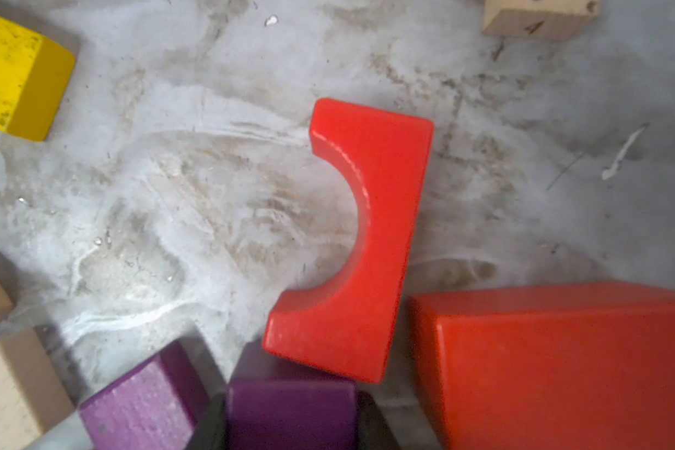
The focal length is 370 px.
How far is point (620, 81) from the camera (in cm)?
10.7
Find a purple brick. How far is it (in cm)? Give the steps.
Pixel: (290, 404)
Opposite edges: (227, 433), (355, 435)
Size in pixels = √((355 − 227)² + (435 − 433)²) = 128 px
True size ≈ 2.8 cm
Depth = focal length × true size ÷ size in pixels = 370 × 2.8 ÷ 128 = 8.1 cm
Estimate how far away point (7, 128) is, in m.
0.110
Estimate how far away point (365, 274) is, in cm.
8.3
